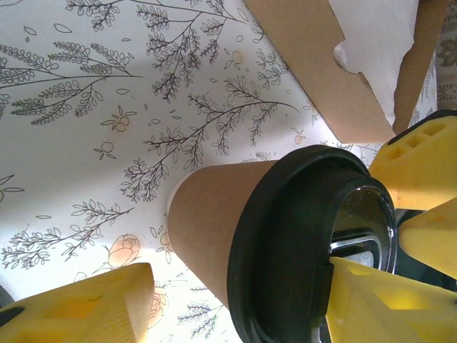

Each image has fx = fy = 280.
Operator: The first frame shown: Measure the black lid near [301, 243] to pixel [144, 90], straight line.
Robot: ~120 millimeters
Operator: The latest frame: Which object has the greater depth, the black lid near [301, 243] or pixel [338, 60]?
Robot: pixel [338, 60]
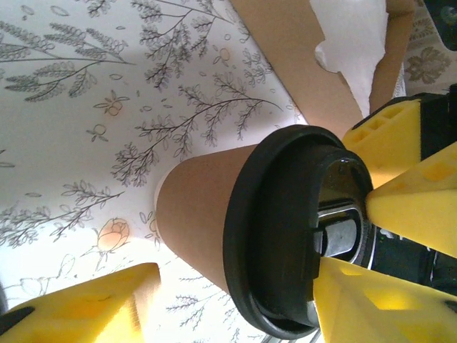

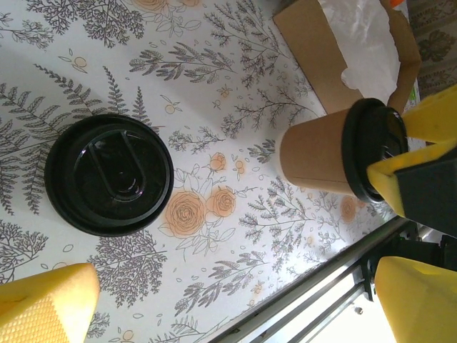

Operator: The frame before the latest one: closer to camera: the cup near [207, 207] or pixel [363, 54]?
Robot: the cup near [207, 207]
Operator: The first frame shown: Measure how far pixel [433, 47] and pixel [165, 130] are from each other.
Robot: ~298 millimeters
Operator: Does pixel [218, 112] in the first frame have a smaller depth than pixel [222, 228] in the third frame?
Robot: yes
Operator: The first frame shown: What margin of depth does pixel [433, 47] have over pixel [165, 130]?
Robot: ~122 millimeters
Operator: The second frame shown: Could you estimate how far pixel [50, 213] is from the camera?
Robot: ~132 millimeters
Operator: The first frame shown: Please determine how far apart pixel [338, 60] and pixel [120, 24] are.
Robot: ~149 millimeters
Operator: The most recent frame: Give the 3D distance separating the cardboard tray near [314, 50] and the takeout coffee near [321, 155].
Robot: ~155 millimeters
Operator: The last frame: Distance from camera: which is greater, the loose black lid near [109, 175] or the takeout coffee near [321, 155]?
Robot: the takeout coffee
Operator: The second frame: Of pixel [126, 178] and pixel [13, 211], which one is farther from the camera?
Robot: pixel [126, 178]
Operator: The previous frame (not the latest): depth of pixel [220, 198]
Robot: ~108 millimeters
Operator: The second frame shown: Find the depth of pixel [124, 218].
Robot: ~157 millimeters
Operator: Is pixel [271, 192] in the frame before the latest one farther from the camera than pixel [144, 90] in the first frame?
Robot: no
